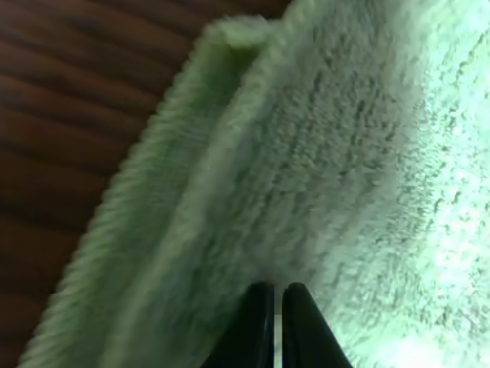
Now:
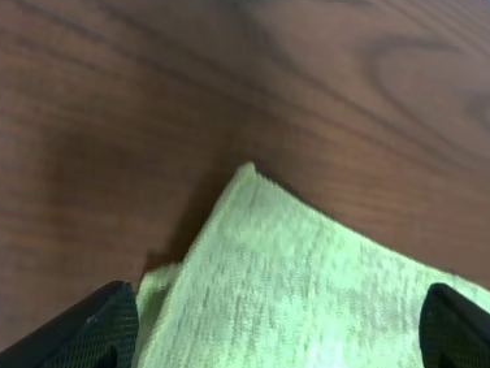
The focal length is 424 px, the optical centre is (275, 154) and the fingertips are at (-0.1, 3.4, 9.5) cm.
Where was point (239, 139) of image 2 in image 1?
out of view
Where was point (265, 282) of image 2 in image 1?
[403, 93]
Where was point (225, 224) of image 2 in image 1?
out of view
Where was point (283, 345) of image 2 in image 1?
[408, 200]
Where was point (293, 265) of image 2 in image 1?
[438, 80]
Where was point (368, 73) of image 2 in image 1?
out of view
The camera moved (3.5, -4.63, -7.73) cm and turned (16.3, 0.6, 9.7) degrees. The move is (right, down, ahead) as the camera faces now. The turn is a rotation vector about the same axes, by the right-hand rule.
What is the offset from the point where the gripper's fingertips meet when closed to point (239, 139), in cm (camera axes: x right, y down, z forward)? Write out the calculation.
Same point in image 1: out of view, so can't triangulate
Estimated depth ~ 19.6 cm
Right of the camera = (x - centre x) * depth / focal length = (239 - 275) * 19.6 / 424 = -1.7 cm
Down from the camera = (y - centre y) * depth / focal length = (139 - 154) * 19.6 / 424 = -0.7 cm
From the fingertips = (right, down, depth) - fingertips = (-1.7, -0.7, 19.6) - (-0.1, 3.4, 9.5) = (-1.6, -4.1, 10.1) cm
Between the fingers? no
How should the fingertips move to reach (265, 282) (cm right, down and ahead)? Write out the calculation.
Same point in image 1: (403, 93)
Lens distortion: small
Corrected for the turn = (403, 93) rotated by (-16.3, -0.6, -9.7) degrees = (395, 194)
Parallax in x = 395 - 265 = 130 px
Pixels from centre = 395 - 275 = 120 px
Depth = (focal length * move right - pixels from centre * move ahead) / parallax = (424 * 3.5 - 120 * (-7.73)) / 130 = (1484 - (-927.6)) / 130 = 2411.6 / 130 = 18.6 cm
Right of the camera = (x - centre x) * depth / focal length = (265 - 275) * 18.6 / 424 = -0.4 cm
Down from the camera = (y - centre y) * depth / focal length = (282 - 154) * 18.6 / 424 = 5.6 cm
From the fingertips = (right, down, depth) - fingertips = (-0.4, 5.6, 18.6) - (-0.1, 3.4, 9.5) = (-0.3, 2.2, 9.1) cm
Between the fingers? no
